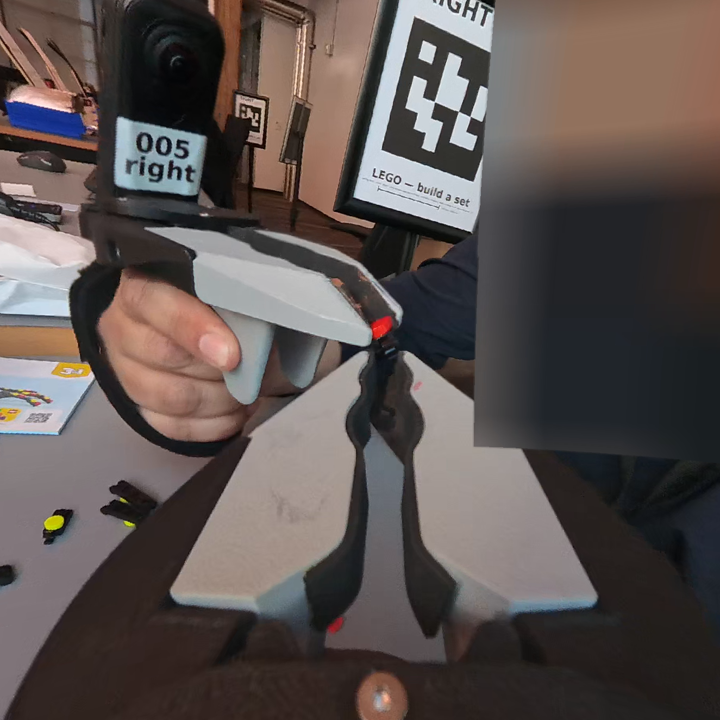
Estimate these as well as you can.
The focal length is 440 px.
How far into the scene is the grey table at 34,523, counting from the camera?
~23.7 centimetres.
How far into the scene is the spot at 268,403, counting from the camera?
~38.4 centimetres.
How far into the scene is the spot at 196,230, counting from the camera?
~18.3 centimetres.
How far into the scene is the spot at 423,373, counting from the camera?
~11.7 centimetres.
